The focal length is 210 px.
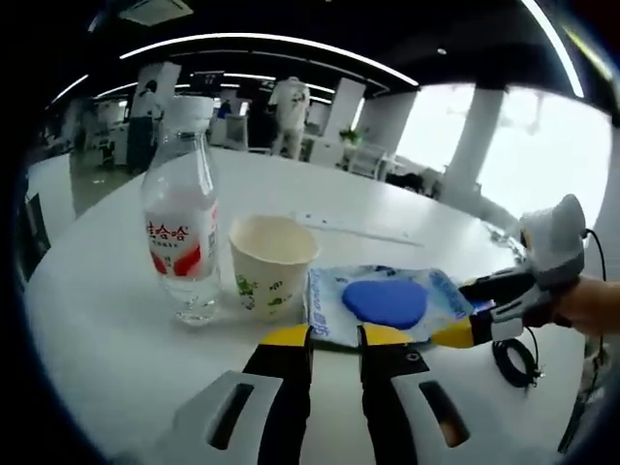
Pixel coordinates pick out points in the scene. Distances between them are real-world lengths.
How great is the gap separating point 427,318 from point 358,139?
346.3 cm

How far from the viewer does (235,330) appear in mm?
159

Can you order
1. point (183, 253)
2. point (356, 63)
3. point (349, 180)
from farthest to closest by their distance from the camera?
point (356, 63), point (349, 180), point (183, 253)

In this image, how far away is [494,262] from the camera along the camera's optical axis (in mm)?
531

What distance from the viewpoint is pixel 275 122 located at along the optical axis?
85.03 inches

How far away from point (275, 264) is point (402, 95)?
5.403 m

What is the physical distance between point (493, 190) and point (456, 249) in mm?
2319

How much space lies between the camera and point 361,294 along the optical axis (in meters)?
0.237

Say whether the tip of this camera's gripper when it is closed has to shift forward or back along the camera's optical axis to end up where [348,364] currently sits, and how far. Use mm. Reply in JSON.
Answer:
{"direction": "forward", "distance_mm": 38}

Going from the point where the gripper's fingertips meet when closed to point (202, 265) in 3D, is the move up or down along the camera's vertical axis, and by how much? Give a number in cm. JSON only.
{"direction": "up", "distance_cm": 3.1}

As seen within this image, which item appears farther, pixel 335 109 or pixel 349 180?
pixel 335 109

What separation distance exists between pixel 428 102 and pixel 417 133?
75.7 cm

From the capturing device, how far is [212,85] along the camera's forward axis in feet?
6.832

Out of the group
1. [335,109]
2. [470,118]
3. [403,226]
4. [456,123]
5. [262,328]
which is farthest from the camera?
[335,109]

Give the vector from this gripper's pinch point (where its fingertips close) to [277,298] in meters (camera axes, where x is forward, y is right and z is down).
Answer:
(0.032, -0.039, -0.002)

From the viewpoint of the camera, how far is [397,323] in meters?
0.204

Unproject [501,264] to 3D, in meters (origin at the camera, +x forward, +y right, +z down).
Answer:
(0.535, 0.608, 0.095)

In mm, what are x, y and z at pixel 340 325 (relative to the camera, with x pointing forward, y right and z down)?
(193, 11, 88)

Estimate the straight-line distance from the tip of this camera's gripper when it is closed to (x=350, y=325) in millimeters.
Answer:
86

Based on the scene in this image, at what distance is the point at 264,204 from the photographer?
1.304ft

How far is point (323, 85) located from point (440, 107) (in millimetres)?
3186

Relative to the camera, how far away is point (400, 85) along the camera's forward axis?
381.7 centimetres

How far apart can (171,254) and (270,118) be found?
2587mm

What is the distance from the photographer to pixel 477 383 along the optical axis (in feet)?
0.495

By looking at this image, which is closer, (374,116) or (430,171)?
(430,171)

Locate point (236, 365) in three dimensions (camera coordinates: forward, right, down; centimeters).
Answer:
(13.1, -7.6, 10.4)

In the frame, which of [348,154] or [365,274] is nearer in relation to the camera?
[365,274]
